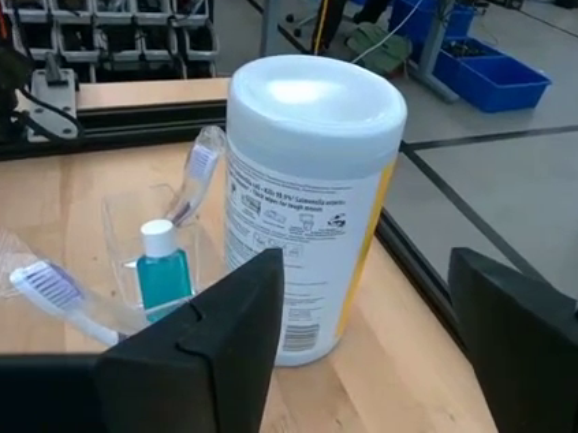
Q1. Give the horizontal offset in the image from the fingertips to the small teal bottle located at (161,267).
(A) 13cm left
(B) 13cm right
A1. (A)

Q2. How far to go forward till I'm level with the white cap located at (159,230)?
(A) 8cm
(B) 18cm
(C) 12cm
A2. (B)

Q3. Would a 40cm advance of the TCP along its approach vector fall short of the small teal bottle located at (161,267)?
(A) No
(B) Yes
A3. (A)

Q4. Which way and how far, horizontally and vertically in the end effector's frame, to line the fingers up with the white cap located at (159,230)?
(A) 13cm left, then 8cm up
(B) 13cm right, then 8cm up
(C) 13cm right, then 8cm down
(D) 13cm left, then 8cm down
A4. (D)

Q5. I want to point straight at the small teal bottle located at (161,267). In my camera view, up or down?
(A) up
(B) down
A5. (B)

